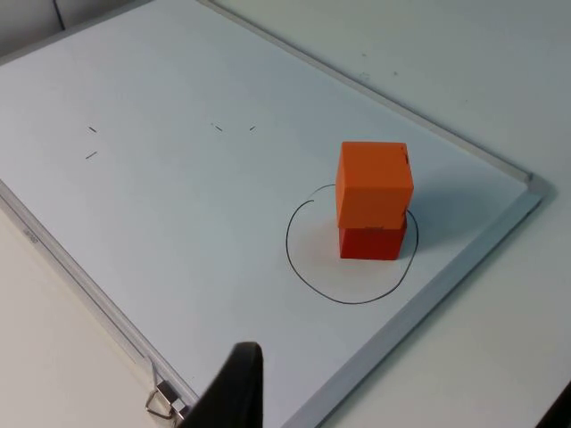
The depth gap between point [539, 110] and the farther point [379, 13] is 6 in.
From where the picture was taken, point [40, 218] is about 20 in away.
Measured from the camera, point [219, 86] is 25 in away.
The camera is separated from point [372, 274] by 18 in.
